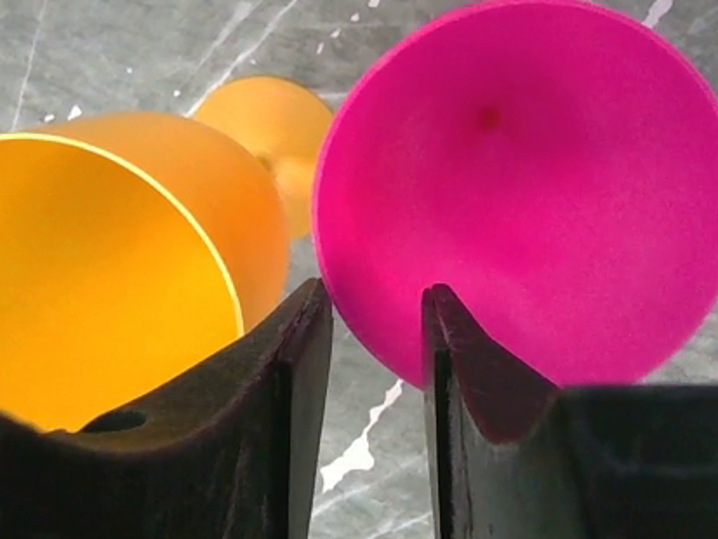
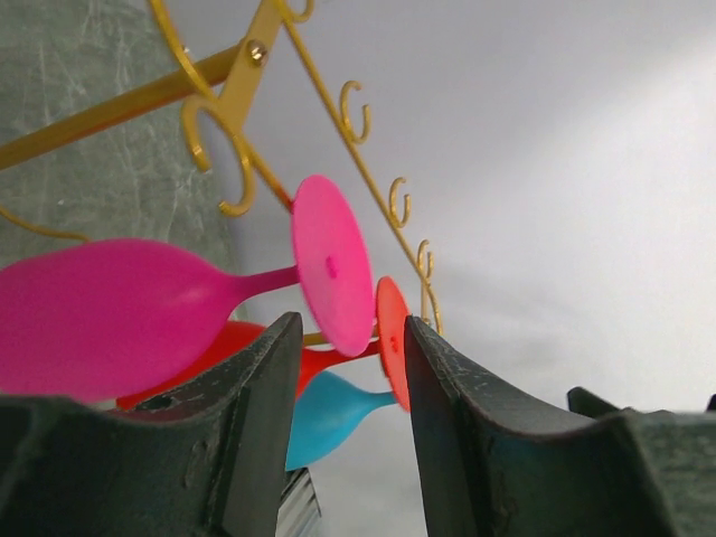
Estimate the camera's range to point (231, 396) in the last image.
About 0.082 m.
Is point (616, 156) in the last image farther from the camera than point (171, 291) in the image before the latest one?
Yes.
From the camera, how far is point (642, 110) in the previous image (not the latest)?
About 0.138 m.
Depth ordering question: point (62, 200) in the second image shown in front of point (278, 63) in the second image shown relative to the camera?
Yes.
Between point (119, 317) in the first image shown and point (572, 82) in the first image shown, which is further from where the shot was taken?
Point (119, 317) in the first image shown.
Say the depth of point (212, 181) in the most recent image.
About 0.673 m.
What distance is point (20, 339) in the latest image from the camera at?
About 0.185 m.
